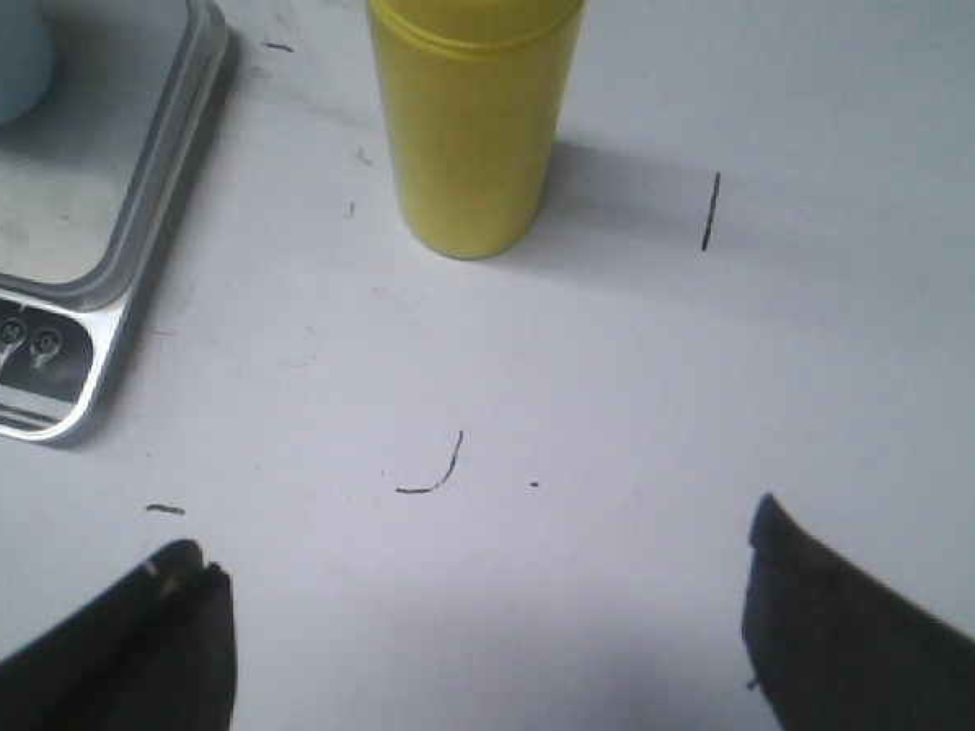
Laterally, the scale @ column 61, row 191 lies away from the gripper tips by 16 centimeters to the left.
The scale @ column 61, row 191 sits 31 centimeters from the camera.
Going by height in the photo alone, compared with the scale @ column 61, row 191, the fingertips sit lower.
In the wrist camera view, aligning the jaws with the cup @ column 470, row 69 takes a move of 0 centimeters to the left and 7 centimeters up.
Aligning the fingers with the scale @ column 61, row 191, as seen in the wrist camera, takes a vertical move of 3 centimeters up.
